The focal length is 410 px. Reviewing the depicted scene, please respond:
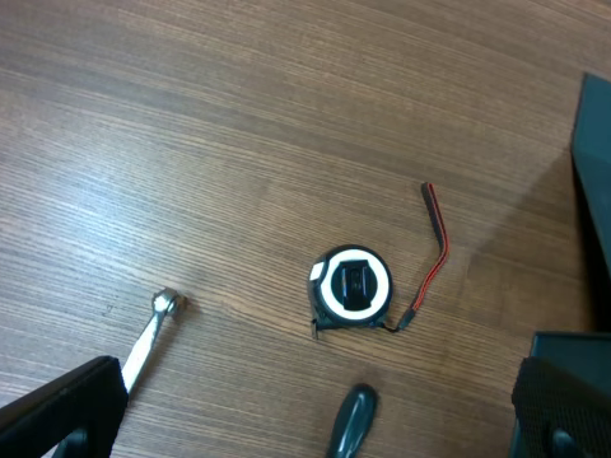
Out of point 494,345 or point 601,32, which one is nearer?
point 494,345

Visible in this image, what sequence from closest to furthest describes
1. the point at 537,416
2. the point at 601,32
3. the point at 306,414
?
the point at 537,416, the point at 306,414, the point at 601,32

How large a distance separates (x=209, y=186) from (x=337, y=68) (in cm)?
14.1

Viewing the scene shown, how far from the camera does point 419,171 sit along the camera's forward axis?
0.321 meters

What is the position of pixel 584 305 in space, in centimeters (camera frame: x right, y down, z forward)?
(22.1, 6.1, 31.5)

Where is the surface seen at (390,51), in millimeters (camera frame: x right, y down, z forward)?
(71, -148, 340)

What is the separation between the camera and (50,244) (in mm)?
277

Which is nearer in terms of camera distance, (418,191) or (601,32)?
(418,191)

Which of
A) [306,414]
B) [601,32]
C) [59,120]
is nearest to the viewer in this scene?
[306,414]

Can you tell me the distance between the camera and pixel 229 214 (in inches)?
11.66

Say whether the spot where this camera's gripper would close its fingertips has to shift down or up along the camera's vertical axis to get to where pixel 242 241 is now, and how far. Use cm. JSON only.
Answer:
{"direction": "up", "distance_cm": 2.6}

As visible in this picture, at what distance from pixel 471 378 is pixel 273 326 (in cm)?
14.9

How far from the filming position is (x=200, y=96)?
0.312 meters

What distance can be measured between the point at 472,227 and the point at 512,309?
0.227 feet

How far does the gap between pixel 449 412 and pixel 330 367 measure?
0.092 metres

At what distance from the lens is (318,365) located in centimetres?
28.2

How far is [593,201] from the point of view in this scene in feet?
1.001

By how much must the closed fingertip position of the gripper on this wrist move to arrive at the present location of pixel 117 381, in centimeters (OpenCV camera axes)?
(-4.6, 0.1, 0.0)

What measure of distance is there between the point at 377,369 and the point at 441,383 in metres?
0.048

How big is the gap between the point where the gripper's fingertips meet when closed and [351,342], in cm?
20.0

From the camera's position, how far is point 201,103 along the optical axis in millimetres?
311

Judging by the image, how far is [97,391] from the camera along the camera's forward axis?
3.40 inches

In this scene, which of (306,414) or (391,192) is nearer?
(306,414)

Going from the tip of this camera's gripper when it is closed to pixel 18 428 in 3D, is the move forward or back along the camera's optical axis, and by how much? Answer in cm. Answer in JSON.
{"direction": "back", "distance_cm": 3.0}

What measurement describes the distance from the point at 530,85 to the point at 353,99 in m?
0.162

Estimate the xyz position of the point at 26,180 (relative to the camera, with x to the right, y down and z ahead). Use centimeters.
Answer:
(-18.8, -3.3, 28.4)

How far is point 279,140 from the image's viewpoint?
312mm
